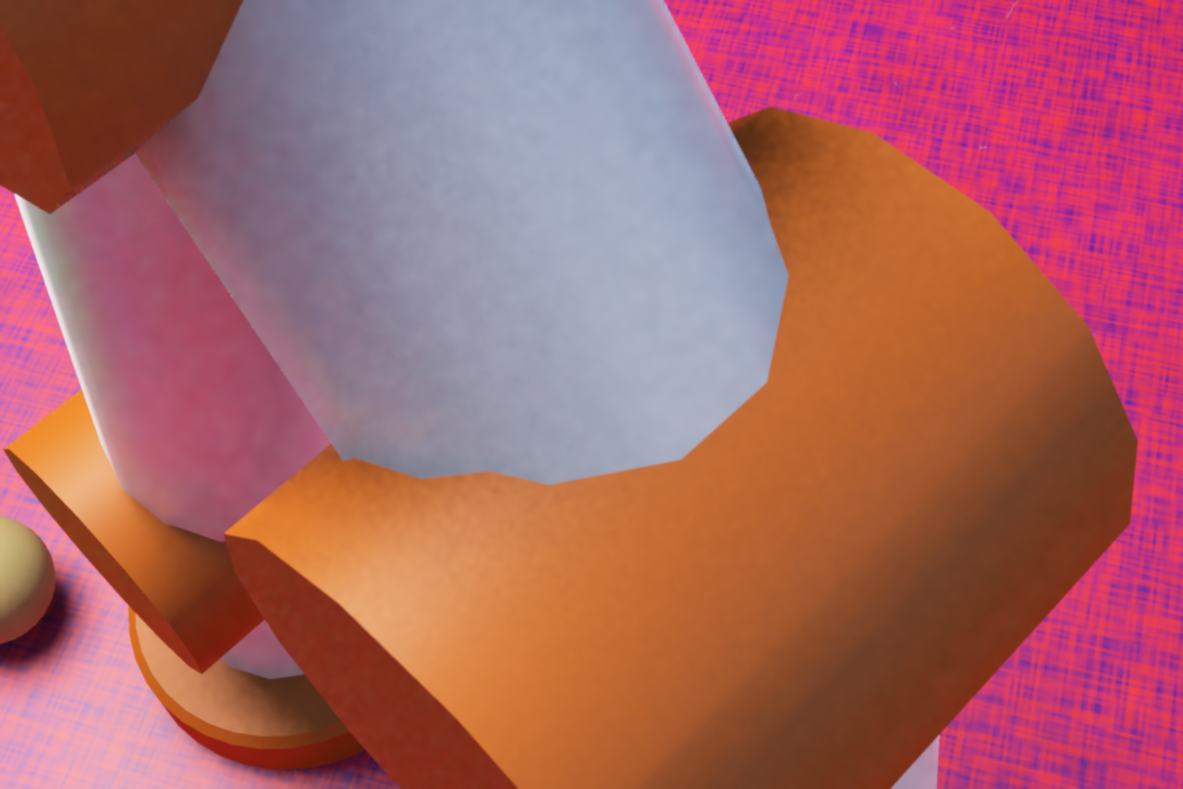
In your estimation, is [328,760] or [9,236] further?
[9,236]

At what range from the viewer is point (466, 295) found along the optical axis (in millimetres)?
222

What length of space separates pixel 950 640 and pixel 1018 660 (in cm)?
48.6

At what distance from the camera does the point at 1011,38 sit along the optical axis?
893mm

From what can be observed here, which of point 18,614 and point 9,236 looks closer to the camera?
point 18,614

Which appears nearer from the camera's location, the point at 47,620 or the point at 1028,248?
the point at 47,620

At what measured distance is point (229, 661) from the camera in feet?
2.21

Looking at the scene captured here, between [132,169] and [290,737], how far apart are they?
422mm

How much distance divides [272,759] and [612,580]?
1.609ft

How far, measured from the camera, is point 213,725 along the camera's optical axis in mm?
669

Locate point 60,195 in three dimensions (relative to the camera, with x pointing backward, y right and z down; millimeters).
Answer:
(-215, -70, -26)

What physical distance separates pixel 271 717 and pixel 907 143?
17.32 inches

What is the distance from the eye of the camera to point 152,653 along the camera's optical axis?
0.69m

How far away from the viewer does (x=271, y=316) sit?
0.24m

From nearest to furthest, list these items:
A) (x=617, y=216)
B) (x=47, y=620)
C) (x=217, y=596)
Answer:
(x=617, y=216) < (x=217, y=596) < (x=47, y=620)

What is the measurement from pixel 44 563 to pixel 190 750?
0.10 meters

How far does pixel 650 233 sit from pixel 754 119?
6.1 cm

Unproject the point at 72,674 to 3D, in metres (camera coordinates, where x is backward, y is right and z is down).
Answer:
(-0.719, -0.229, 0.124)

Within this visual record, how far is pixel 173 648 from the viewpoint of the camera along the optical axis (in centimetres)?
60.0

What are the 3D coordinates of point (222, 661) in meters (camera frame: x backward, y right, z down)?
(-0.683, -0.155, 0.112)

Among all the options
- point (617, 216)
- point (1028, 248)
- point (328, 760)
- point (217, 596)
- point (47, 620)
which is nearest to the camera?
point (617, 216)

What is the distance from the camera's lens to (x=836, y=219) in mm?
256

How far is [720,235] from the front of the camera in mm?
238
